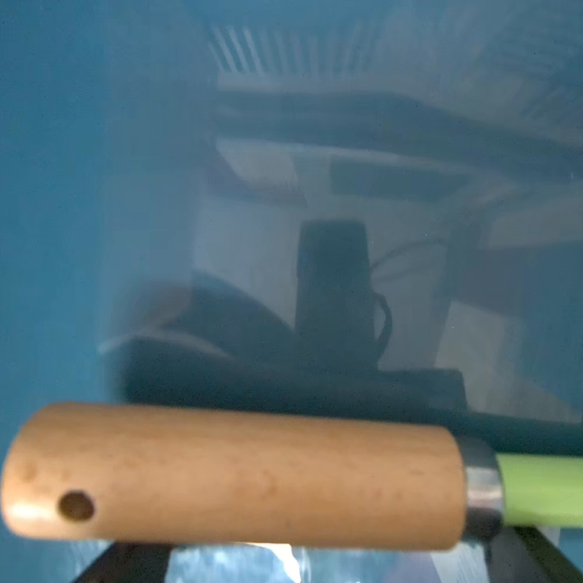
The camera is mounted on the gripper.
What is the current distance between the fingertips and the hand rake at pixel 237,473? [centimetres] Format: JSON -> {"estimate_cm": 3.8}
